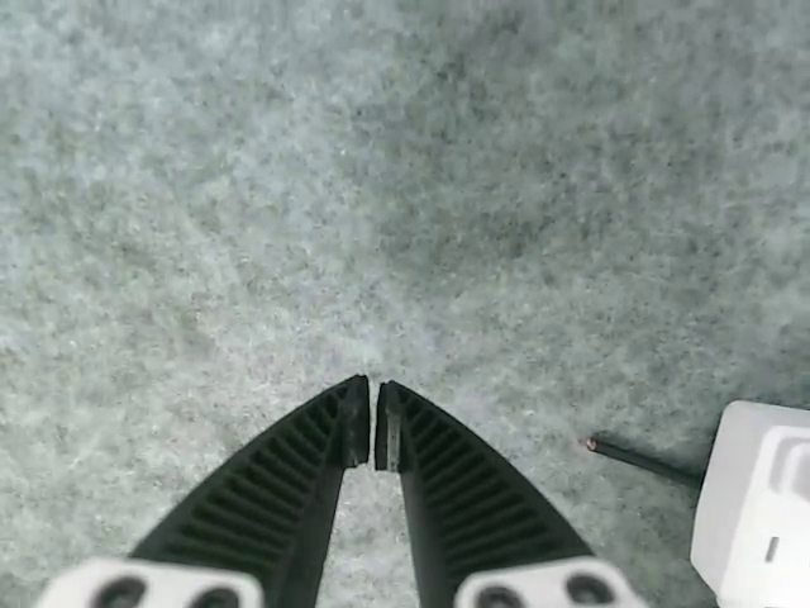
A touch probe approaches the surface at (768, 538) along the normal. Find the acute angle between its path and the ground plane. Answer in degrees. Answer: 74
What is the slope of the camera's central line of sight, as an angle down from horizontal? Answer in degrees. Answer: 71
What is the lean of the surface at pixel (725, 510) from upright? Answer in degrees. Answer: 0
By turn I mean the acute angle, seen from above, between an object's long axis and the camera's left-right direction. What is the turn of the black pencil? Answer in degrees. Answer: 19
